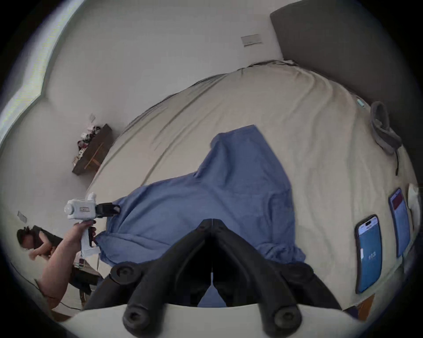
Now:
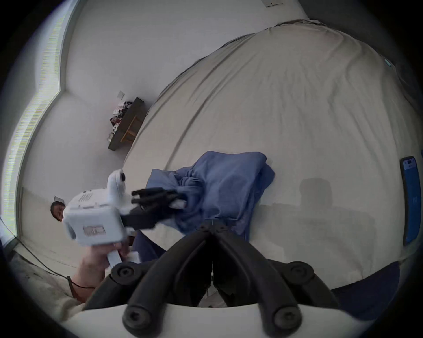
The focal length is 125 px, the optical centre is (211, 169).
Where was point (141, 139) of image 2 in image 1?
[102, 175]
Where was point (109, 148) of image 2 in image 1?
[73, 172]
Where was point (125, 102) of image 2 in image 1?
[95, 127]
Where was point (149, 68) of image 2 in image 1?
[122, 96]
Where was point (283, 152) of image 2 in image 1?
hidden
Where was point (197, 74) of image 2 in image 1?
[162, 113]
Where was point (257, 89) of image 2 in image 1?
[210, 149]
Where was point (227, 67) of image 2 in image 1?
[189, 114]
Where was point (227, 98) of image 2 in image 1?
[180, 155]
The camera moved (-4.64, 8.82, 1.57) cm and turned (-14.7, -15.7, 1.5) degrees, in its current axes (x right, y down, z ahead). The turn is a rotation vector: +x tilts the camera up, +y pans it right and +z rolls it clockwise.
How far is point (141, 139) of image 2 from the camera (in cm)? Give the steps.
In image 1: (102, 175)
Lens distortion: too large to triangulate
Estimated depth ~ 88.4 cm
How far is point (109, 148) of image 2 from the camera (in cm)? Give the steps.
In image 1: (73, 172)
Lens distortion: too large to triangulate
Estimated depth ~ 176.0 cm
